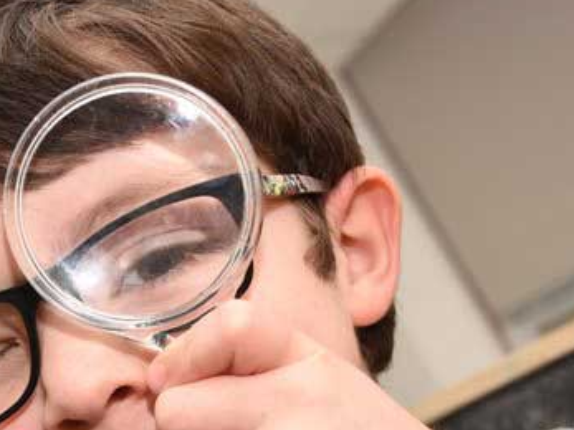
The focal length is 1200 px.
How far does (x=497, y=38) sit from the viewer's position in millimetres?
4971

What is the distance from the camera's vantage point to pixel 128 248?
0.76 metres

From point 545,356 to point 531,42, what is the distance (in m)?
3.66

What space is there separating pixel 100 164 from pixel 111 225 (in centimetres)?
5

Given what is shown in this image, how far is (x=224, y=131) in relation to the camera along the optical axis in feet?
2.60

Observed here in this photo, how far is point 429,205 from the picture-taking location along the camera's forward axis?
5605mm

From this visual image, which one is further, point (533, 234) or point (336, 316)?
point (533, 234)

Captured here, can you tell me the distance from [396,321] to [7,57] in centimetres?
46

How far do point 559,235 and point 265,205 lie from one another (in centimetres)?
418

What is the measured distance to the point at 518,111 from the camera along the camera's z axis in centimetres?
494

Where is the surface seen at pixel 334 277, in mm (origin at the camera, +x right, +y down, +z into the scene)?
(36, 48, 921)

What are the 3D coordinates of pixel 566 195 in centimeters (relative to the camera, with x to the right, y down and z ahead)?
(109, -7, 485)

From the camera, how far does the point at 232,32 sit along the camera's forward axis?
100 centimetres

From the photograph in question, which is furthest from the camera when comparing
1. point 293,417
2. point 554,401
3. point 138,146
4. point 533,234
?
point 533,234

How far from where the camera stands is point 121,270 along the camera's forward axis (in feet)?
2.48

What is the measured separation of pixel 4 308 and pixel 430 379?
4.68 metres

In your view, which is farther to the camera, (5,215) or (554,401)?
(554,401)

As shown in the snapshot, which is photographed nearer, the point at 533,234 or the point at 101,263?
the point at 101,263

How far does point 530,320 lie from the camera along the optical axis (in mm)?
5226

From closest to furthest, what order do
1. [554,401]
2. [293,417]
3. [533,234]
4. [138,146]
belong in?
[293,417] < [138,146] < [554,401] < [533,234]

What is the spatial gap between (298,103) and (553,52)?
3.94 metres

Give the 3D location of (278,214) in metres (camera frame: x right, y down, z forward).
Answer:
(-0.01, 0.00, 0.87)

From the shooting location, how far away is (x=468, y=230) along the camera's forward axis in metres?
5.39
